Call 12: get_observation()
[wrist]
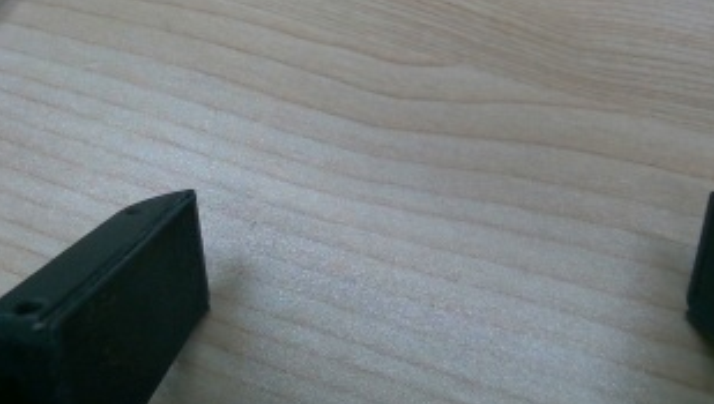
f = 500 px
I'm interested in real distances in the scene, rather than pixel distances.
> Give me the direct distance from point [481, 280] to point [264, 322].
approx. 43 mm
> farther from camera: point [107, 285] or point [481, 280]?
point [481, 280]
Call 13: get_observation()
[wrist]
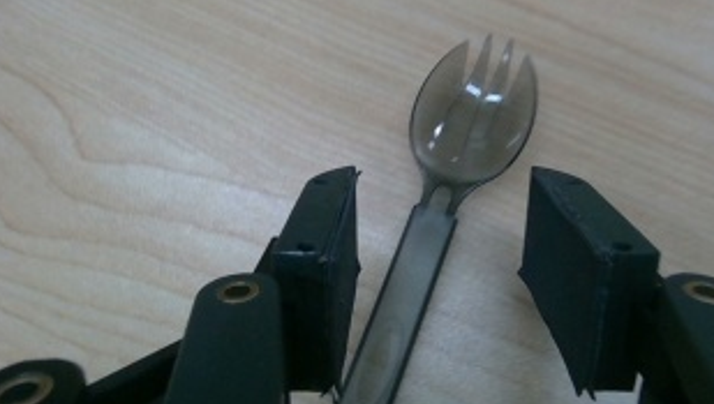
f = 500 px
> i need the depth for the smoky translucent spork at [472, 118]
approx. 129 mm
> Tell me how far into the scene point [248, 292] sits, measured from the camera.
approx. 72 mm
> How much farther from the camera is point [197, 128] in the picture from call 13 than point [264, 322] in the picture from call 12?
45 mm
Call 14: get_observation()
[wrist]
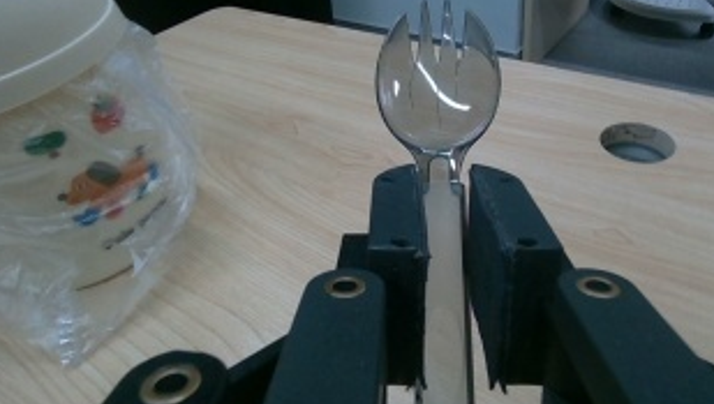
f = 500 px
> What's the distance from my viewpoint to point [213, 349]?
approx. 265 mm
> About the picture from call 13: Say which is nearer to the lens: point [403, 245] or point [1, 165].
point [403, 245]
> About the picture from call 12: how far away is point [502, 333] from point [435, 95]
approx. 55 mm
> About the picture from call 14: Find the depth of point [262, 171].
approx. 375 mm
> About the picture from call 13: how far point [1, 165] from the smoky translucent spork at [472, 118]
approx. 132 mm
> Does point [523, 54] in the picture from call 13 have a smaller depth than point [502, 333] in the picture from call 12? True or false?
false
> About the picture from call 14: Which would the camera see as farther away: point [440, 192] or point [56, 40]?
point [56, 40]
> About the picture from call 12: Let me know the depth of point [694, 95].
approx. 109 mm
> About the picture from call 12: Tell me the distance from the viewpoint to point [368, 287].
approx. 101 mm
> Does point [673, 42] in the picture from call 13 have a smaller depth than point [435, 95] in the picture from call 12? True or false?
false
